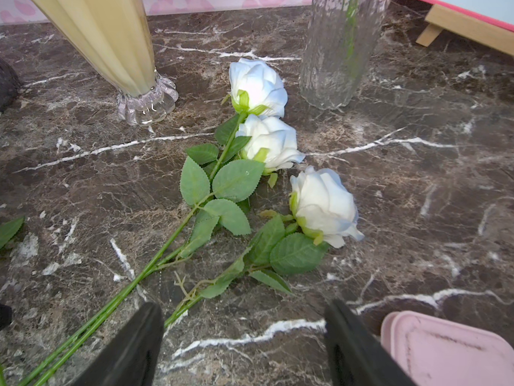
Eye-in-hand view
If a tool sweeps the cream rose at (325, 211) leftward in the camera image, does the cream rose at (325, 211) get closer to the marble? no
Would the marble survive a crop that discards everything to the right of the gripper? no
